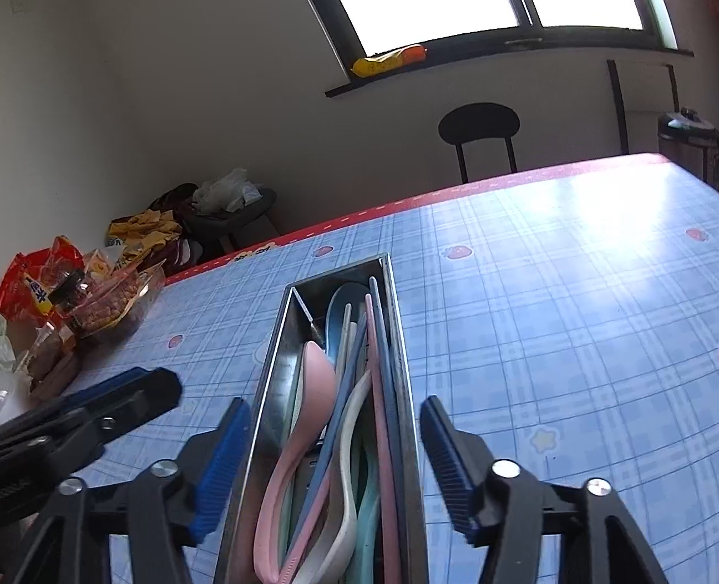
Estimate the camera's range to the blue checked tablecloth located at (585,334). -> 7.6 in
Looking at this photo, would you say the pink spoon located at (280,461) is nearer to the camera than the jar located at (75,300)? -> yep
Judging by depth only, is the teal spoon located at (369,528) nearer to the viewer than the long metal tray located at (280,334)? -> yep
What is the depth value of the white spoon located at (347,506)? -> 5.1 in
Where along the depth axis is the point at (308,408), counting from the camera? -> 7.0 in
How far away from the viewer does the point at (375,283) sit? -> 10.1 in
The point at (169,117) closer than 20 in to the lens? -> nope
